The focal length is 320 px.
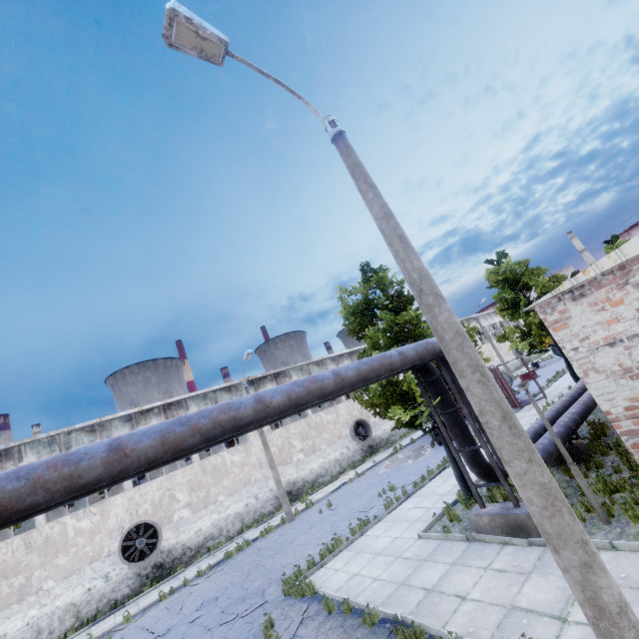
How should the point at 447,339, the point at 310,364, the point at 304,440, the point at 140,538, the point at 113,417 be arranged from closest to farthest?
the point at 447,339, the point at 140,538, the point at 113,417, the point at 304,440, the point at 310,364

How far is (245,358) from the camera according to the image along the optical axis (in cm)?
2052

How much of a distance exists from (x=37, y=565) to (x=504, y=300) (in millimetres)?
30725

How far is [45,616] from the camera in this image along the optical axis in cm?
1566

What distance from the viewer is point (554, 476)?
10.3 metres

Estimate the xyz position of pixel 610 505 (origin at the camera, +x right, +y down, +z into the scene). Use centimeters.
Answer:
(673, 430, 738)

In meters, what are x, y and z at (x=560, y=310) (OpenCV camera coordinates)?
(6.70, -0.26, 8.88)

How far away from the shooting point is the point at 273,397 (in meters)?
5.88

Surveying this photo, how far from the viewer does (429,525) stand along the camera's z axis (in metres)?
10.5

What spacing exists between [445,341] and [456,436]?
6772 millimetres

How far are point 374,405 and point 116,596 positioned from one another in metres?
18.1

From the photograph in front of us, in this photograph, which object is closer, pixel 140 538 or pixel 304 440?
pixel 140 538

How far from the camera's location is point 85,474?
4.12 meters

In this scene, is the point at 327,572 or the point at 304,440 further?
the point at 304,440

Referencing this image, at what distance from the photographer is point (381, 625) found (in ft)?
22.7

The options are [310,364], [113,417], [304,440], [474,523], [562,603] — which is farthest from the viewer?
[310,364]

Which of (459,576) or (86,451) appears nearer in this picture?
(86,451)

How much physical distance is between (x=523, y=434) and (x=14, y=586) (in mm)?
24011

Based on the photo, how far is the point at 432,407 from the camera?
9.66 meters

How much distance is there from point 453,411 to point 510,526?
3.03m

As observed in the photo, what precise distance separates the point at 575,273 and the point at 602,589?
2835 cm

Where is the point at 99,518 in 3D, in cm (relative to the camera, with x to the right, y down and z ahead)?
(-1256, 1137, 1823)

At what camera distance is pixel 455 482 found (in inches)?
535
